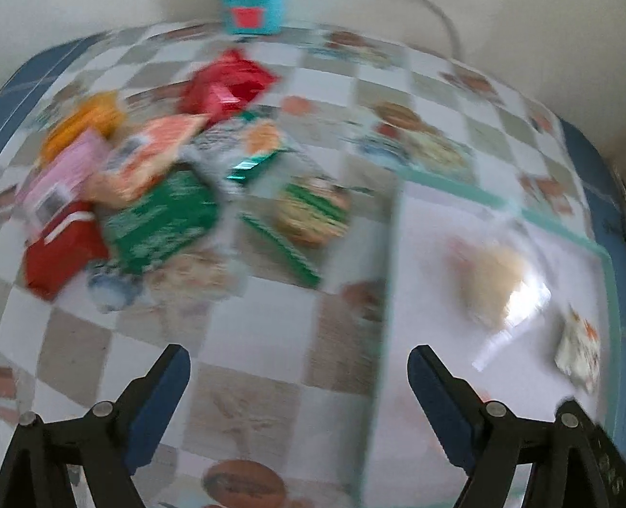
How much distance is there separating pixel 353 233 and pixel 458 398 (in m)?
0.148

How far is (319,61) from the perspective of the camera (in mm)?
295

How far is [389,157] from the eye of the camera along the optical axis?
0.243 metres

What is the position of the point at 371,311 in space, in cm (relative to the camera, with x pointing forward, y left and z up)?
(18.9, -3.9, -3.7)

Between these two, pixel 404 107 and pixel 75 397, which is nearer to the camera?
pixel 75 397

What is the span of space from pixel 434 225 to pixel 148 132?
0.227m

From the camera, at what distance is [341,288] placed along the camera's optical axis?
0.192 meters

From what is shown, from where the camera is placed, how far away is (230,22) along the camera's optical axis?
29.5 centimetres

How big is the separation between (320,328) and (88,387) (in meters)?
0.167

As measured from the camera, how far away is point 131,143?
17.3cm

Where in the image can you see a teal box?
[255, 2]

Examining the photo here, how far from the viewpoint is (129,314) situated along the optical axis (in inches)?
6.61

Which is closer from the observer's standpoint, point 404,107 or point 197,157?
point 197,157

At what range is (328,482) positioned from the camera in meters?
0.142

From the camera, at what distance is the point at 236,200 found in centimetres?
20.9

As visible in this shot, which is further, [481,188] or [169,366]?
[481,188]

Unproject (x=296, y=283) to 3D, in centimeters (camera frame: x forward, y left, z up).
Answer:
(19.0, 1.0, -1.9)

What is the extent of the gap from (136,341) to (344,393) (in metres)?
0.137
